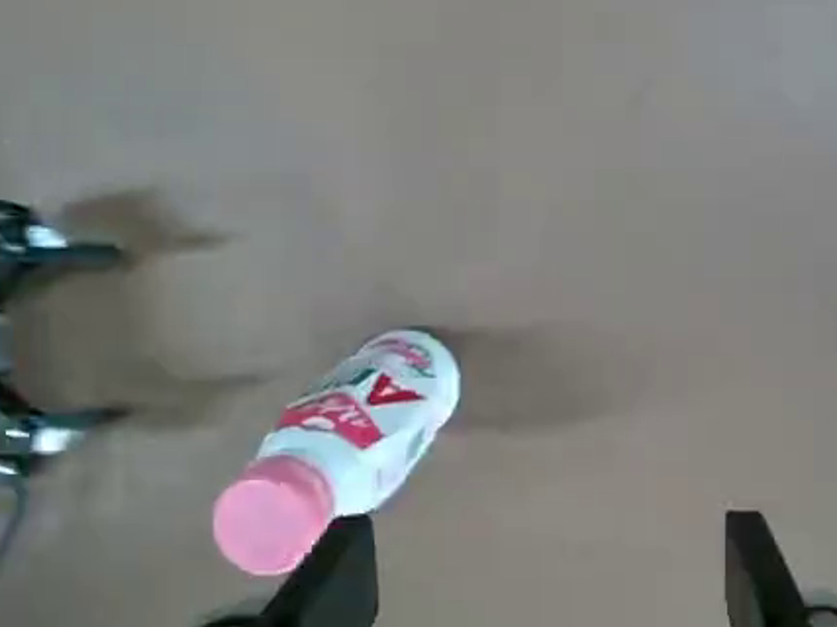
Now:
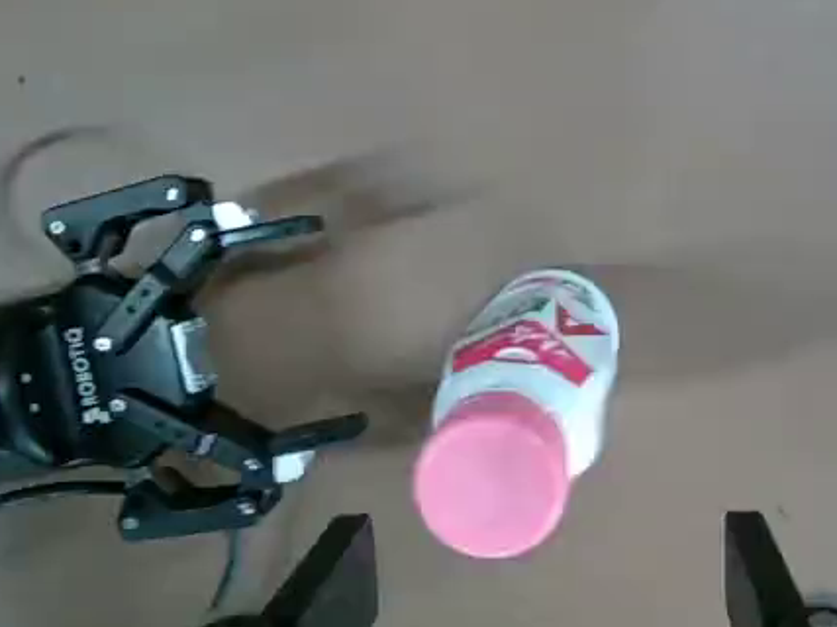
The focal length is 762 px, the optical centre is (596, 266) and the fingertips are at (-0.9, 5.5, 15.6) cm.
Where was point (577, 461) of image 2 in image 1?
[342, 508]
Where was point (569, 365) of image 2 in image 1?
[362, 432]
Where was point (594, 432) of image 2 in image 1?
[380, 481]
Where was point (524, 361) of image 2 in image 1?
[320, 429]
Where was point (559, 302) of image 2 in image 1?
[386, 371]
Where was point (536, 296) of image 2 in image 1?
[368, 366]
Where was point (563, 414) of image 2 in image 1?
[336, 474]
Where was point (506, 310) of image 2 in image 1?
[340, 373]
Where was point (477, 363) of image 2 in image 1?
[289, 426]
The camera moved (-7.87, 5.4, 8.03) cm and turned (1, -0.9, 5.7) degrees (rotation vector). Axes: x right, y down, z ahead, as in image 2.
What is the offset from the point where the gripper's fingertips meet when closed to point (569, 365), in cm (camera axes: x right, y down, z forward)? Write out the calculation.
Match in image 1: (362, 432)
Lens distortion: small
Corrected for the turn = (362, 432) rotated by (-1, 0.9, -5.7) degrees = (392, 467)
Parallax in x = 392 − 569 = -177 px
Pixels from centre = 392 − 596 = -204 px
Depth = (focal length × move right − pixels from centre × move ahead) / parallax = (762 × (-7.87) − (-204) × 8.03) / (-177) = (-5996.94 − (-1638.12)) / (-177) = -4358.82 / (-177) = 24.6 cm
Right of the camera = (x − centre x) × depth / focal length = (569 − 596) × 24.6 / 762 = -0.9 cm
Down from the camera = (y − centre y) × depth / focal length = (365 − 266) × 24.6 / 762 = 3.2 cm
Offset = (right, down, depth) − fingertips = (-0.9, 3.2, 24.6) − (-0.9, 5.5, 15.6) = (0.0, -2.3, 9.0) cm
Between the fingers? no
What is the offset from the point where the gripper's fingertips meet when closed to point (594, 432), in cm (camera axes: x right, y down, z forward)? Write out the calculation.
Match in image 1: (380, 481)
Lens distortion: small
Corrected for the turn = (380, 481) rotated by (-1, 0.9, -5.7) degrees = (415, 514)
Parallax in x = 415 − 594 = -179 px
Pixels from centre = 415 − 596 = -181 px
Depth = (focal length × move right − pixels from centre × move ahead) / parallax = (762 × (-7.87) − (-181) × 8.03) / (-179) = (-5996.94 − (-1453.43)) / (-179) = -4543.51 / (-179) = 25.4 cm
Right of the camera = (x − centre x) × depth / focal length = (594 − 596) × 25.4 / 762 = -0.1 cm
Down from the camera = (y − centre y) × depth / focal length = (432 − 266) × 25.4 / 762 = 5.5 cm
Offset = (right, down, depth) − fingertips = (-0.1, 5.5, 25.4) − (-0.9, 5.5, 15.6) = (0.8, 0.0, 9.8) cm
Between the fingers? no
